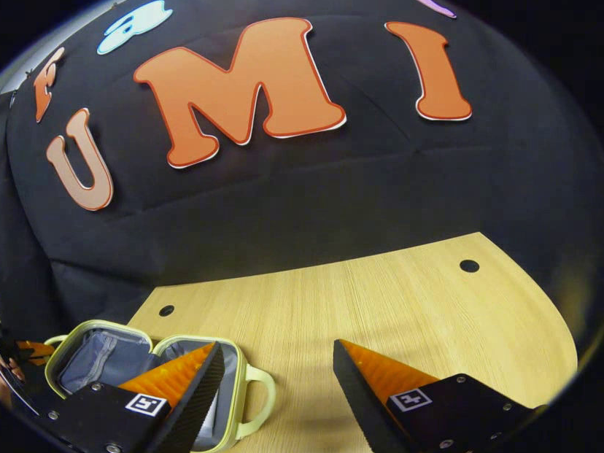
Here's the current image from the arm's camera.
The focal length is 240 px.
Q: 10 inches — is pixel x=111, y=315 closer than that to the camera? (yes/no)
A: no
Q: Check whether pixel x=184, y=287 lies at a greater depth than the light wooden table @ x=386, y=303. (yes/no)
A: yes
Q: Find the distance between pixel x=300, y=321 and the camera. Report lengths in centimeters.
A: I'd estimate 44.9 centimeters.
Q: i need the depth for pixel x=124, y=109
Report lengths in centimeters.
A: I'd say 34.0 centimeters.
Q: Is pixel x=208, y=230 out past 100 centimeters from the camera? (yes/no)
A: no
